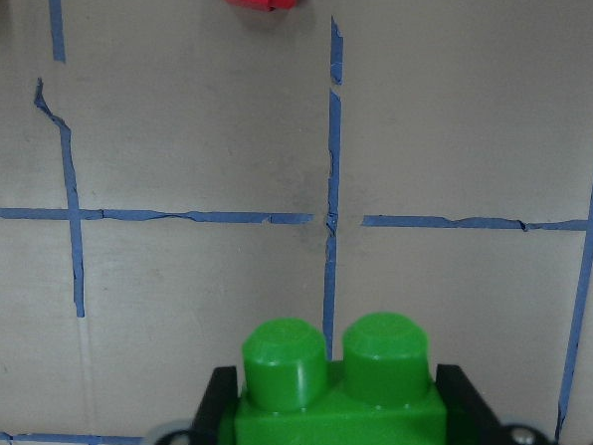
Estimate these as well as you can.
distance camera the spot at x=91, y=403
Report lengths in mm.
Roughly 473 millimetres from the viewpoint.
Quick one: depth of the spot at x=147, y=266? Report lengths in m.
Estimated at 0.437 metres.
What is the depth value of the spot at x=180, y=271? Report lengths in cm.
It's about 43.8 centimetres away.
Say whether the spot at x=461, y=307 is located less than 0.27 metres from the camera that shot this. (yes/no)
no
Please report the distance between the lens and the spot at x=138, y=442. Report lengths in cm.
Depth: 48.3 centimetres.
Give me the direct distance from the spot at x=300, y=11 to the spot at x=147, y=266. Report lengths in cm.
Roughly 26.5 centimetres in a straight line.
